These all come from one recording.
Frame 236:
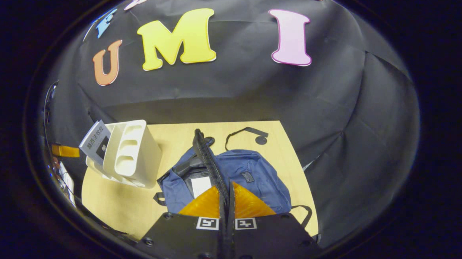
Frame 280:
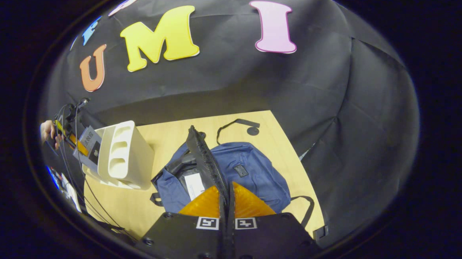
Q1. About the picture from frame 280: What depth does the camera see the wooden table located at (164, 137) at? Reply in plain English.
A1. The camera is 583 millimetres from the wooden table located at (164, 137).

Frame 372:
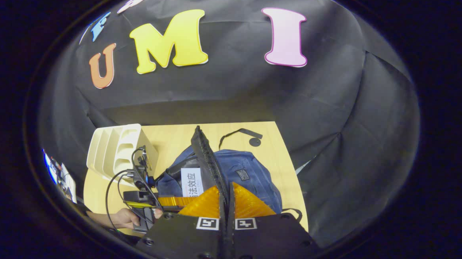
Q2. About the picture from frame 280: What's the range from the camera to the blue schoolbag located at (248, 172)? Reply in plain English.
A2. Estimated at 383 millimetres.

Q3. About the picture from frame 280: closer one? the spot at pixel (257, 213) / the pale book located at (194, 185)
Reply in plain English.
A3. The spot at pixel (257, 213), it seems.

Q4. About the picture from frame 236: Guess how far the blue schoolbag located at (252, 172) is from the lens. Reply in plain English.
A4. The depth is 410 millimetres.

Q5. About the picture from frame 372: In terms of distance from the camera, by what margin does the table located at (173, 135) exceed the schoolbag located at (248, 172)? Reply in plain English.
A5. The gap is 219 millimetres.

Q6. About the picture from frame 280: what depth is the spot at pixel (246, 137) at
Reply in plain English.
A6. 564 millimetres or so.

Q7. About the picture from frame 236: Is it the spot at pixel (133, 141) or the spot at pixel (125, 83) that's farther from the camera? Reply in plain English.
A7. I'd go with the spot at pixel (125, 83).

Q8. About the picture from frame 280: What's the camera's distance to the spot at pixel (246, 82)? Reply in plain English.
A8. Close to 526 millimetres.

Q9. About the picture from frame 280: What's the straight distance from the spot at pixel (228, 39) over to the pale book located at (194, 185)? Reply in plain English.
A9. Best guess: 595 millimetres.

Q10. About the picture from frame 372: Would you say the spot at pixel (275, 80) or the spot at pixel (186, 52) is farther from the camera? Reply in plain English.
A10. That would be the spot at pixel (275, 80).

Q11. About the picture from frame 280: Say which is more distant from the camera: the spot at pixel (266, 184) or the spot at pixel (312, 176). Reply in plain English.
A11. I think the spot at pixel (312, 176).

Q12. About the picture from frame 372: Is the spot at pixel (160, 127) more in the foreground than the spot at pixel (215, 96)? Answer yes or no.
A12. No

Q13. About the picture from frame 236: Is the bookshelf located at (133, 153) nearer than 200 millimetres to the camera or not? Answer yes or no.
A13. No

